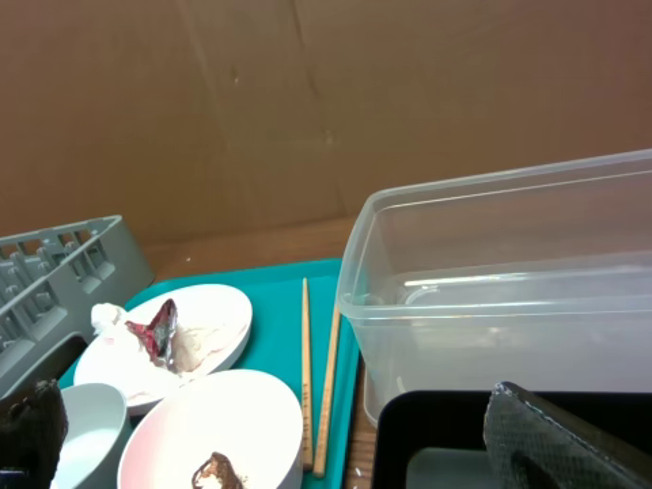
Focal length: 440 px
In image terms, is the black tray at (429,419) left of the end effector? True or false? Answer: false
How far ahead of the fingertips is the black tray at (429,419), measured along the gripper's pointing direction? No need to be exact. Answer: 13 centimetres
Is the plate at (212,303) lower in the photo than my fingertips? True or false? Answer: false
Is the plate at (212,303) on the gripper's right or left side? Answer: left
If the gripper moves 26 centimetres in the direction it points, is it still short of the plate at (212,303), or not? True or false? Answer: true
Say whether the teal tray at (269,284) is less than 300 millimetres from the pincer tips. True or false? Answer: false
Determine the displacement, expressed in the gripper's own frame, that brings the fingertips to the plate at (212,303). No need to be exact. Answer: left 7 centimetres, then down 20 centimetres, then forward 35 centimetres
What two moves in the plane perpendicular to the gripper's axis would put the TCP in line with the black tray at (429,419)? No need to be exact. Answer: right 9 centimetres, then down 14 centimetres
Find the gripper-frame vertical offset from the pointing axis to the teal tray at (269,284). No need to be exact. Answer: down 19 centimetres
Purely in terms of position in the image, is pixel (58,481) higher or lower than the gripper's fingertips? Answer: lower
